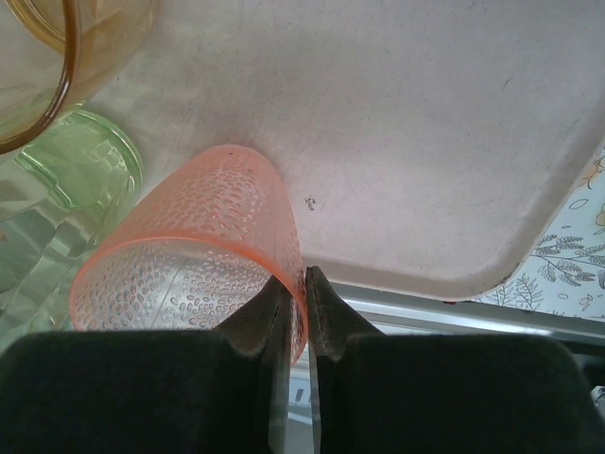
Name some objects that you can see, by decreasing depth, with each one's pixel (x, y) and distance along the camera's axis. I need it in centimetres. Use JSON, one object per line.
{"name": "white tray", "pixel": [564, 273], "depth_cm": 23.7}
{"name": "white tray", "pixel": [426, 148], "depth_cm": 18.9}

